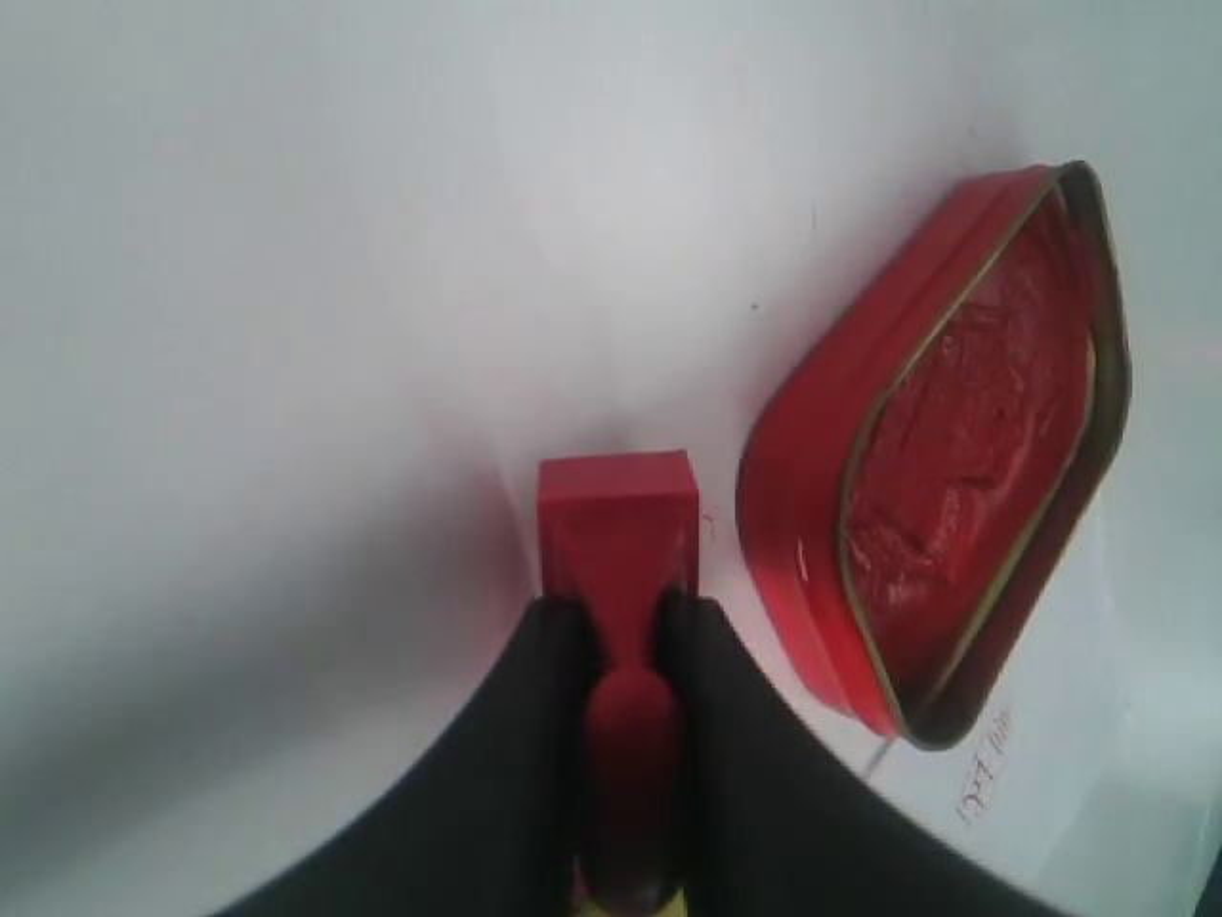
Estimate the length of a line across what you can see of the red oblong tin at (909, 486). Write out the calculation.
Real span ≈ 14.1 cm
Opposite edges: (806, 685), (1080, 162)
Span in the image = √((1080 - 806)² + (685 - 162)²) = 590 px
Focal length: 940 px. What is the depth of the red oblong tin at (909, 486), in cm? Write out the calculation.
Depth = focal length × real span / span in the image = 940 × 14.1 / 590 = 22.5 cm
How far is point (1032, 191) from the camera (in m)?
0.213
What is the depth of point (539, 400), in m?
0.148
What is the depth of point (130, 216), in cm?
10.9
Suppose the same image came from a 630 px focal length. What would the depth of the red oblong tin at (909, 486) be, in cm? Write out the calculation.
Depth = focal length × real span / span in the image = 630 × 14.1 / 590 = 15.1 cm
